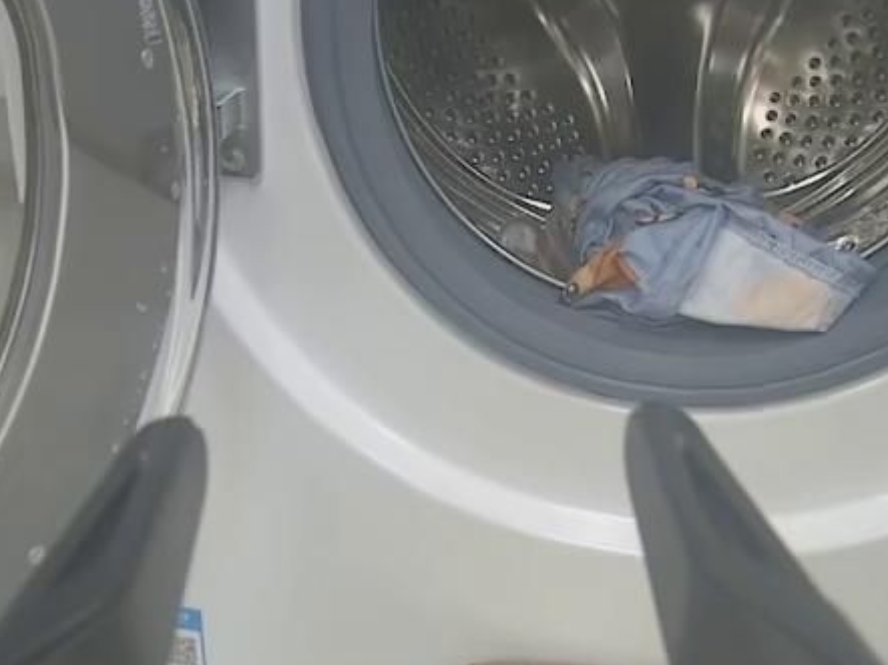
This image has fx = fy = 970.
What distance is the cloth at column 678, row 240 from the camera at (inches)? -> About 17.7 in.
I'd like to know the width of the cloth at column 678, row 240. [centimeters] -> About 6.6 cm.
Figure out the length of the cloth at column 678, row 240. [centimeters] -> About 14.3 cm.
